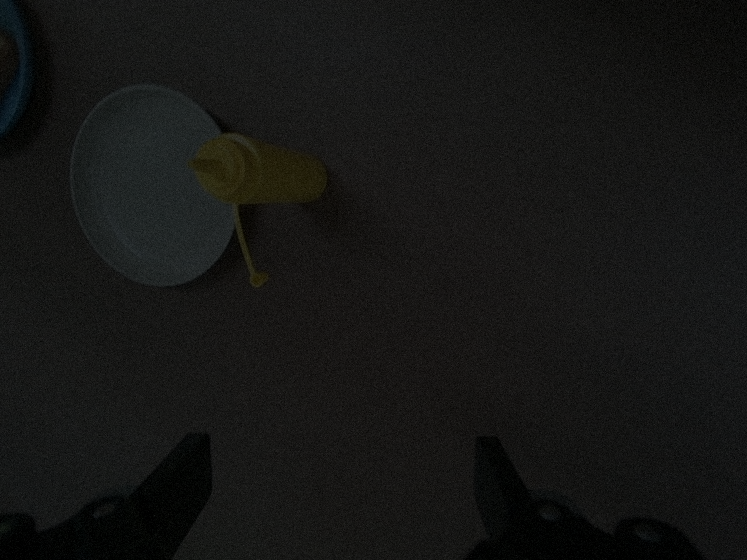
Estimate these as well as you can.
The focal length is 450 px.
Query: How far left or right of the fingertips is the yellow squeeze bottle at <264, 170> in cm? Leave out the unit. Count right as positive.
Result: -5.9
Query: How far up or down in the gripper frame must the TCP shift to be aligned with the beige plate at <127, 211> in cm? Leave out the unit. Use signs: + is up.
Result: 9.7
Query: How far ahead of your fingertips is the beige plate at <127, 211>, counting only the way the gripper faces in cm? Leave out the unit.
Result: 33.0
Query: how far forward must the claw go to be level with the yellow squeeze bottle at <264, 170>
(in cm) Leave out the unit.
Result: 13.9
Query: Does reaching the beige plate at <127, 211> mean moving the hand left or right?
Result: left
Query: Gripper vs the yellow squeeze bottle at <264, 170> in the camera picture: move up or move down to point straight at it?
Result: up
